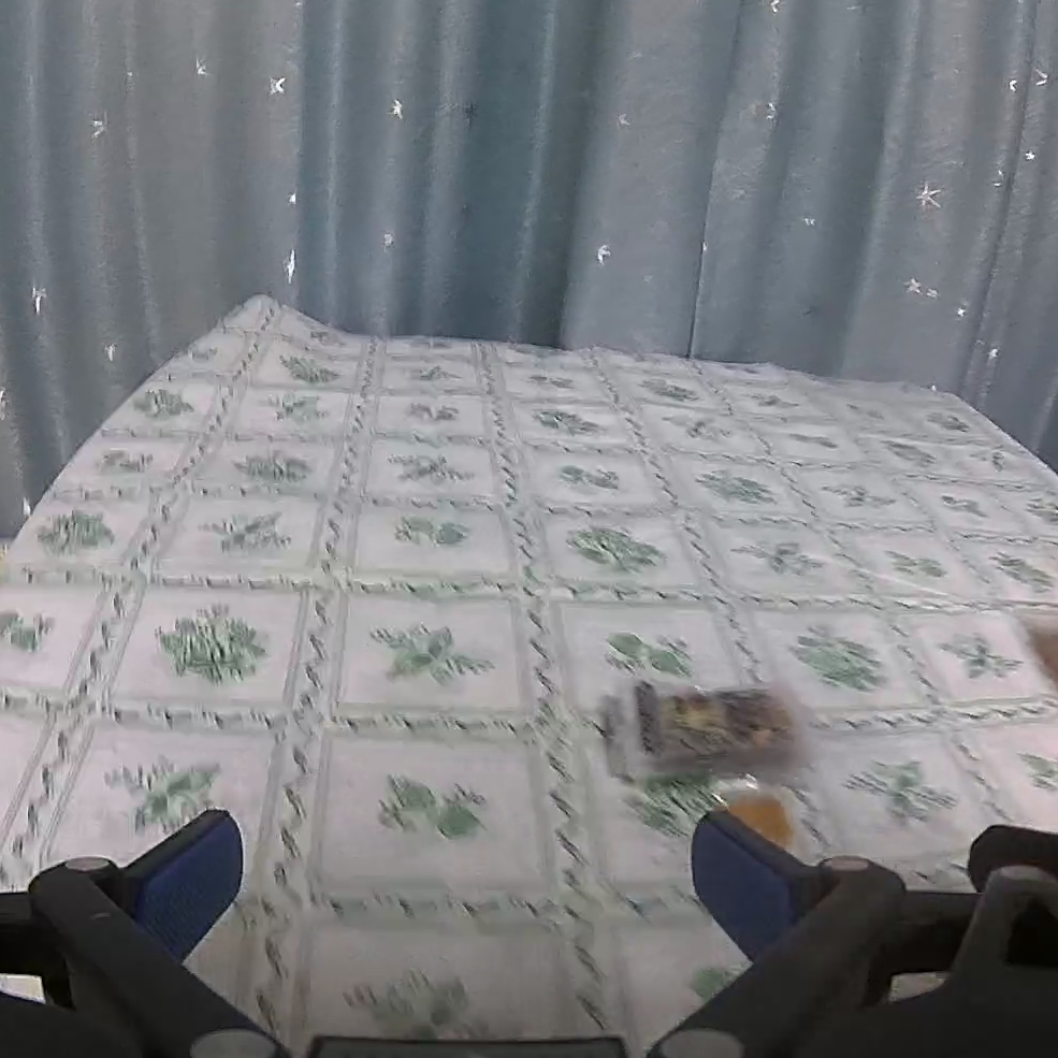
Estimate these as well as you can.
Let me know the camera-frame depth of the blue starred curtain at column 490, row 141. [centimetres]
66.9cm
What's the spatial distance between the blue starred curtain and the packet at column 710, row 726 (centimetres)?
62.4cm
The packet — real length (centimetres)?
8.2cm
